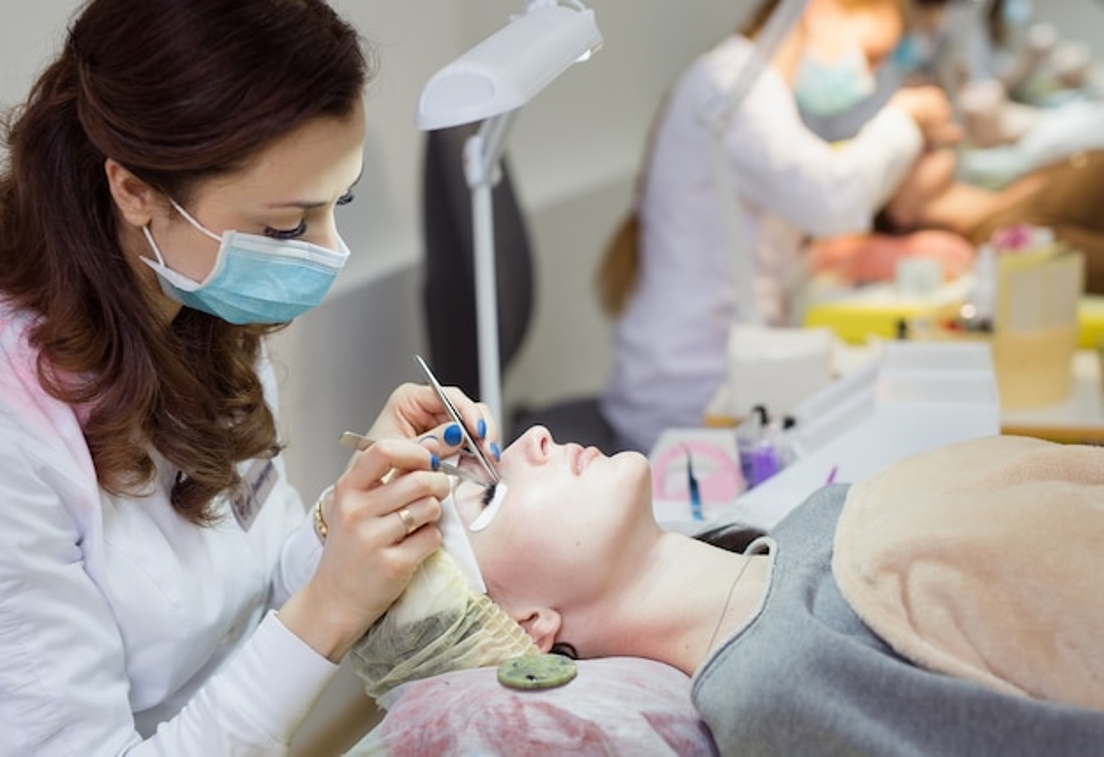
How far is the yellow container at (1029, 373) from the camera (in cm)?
221.9
